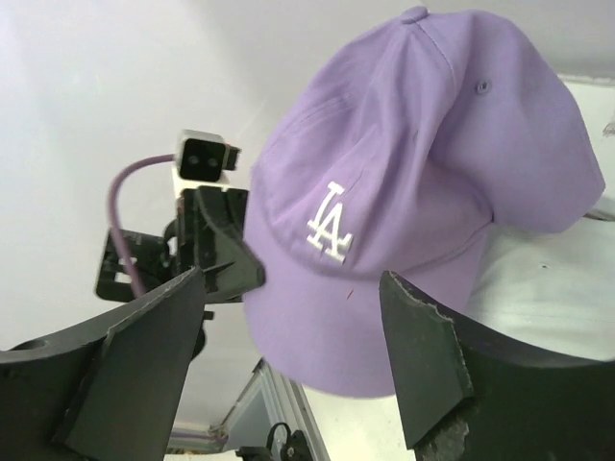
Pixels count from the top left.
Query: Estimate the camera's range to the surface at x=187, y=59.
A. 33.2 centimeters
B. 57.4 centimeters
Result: B
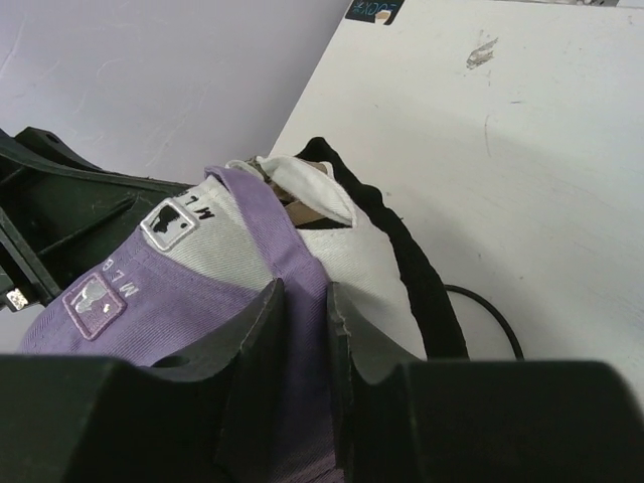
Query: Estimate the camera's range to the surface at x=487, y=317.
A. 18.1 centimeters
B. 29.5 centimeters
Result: B
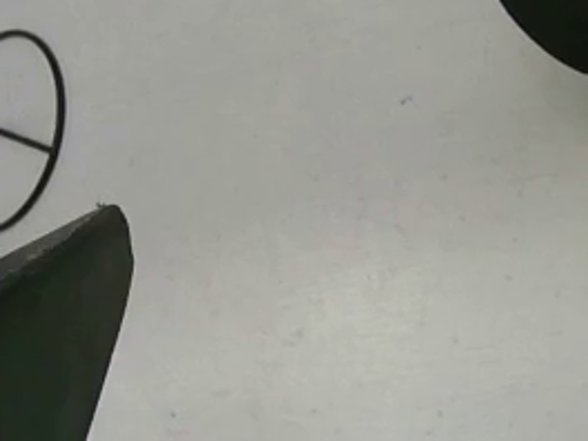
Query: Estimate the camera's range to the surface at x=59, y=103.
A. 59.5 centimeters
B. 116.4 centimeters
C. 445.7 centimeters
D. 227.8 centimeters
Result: A
